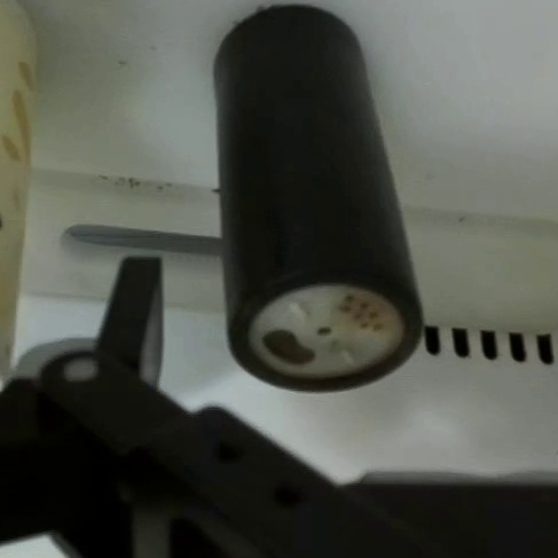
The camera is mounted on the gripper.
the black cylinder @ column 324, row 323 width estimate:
3.7 centimetres
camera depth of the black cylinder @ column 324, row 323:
15.9 centimetres
